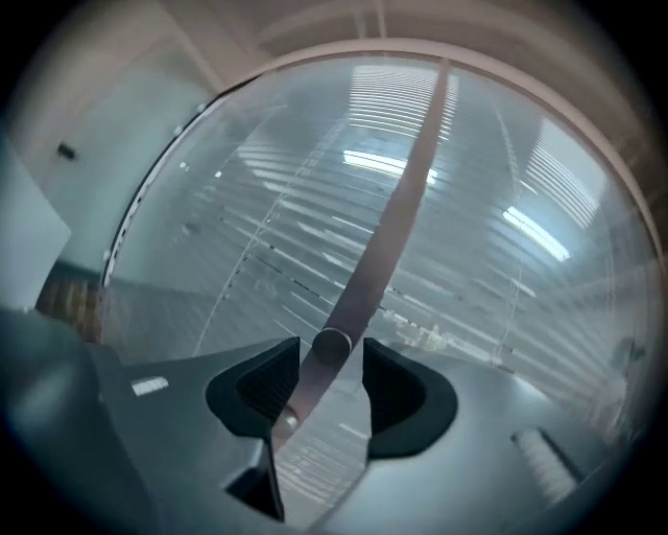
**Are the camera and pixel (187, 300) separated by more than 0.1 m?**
Yes

